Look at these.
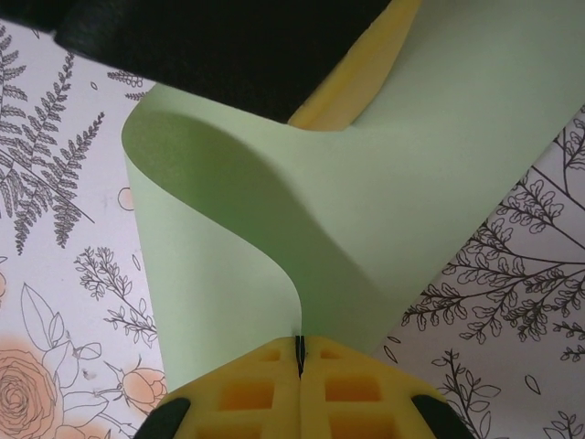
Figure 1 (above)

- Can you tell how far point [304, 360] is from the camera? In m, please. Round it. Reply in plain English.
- It's 0.08m away.
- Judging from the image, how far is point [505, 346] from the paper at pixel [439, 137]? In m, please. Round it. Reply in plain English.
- They're about 0.06m apart.
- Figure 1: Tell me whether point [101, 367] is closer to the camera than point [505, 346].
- No
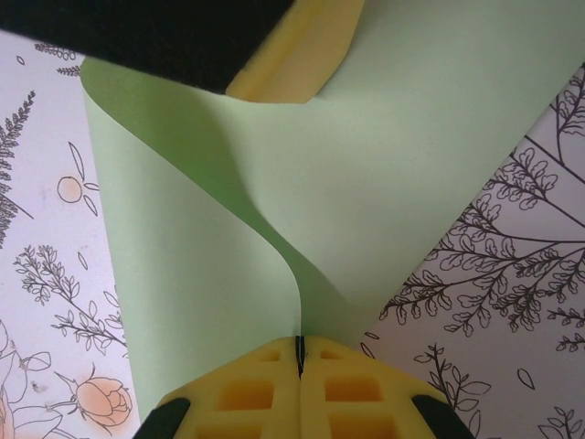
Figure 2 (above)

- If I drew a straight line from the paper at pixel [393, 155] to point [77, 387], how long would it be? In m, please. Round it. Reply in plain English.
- About 0.12m, straight-line.
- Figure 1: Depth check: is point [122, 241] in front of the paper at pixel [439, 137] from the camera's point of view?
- No
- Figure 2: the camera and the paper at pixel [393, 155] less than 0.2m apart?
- Yes
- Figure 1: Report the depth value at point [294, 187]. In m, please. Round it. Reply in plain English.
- Close to 0.10m.
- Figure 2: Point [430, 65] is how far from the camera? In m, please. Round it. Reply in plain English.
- Estimated at 0.08m.
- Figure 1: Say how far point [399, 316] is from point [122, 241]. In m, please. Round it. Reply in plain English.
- Roughly 0.09m.
